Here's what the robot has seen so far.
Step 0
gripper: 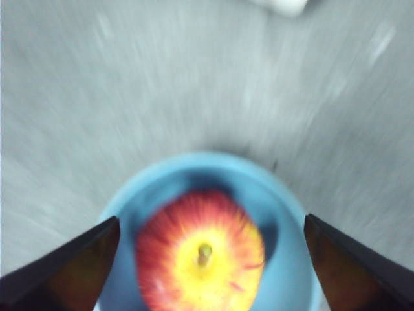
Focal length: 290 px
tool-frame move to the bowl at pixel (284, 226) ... Right 4.2 centimetres, then down 3.1 centimetres, then forward 4.2 centimetres
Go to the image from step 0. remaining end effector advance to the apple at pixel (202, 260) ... 1.1 centimetres
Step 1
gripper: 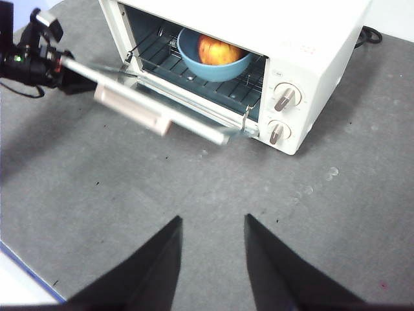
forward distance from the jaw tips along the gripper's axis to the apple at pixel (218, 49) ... 33.4 centimetres
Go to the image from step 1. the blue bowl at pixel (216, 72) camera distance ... 42.1 centimetres
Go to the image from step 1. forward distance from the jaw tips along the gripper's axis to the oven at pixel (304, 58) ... 24.8 centimetres
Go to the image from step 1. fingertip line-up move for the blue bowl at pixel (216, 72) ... Right 0.6 centimetres, then up 3.1 centimetres
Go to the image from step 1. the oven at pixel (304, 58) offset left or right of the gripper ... Right 10.5 centimetres
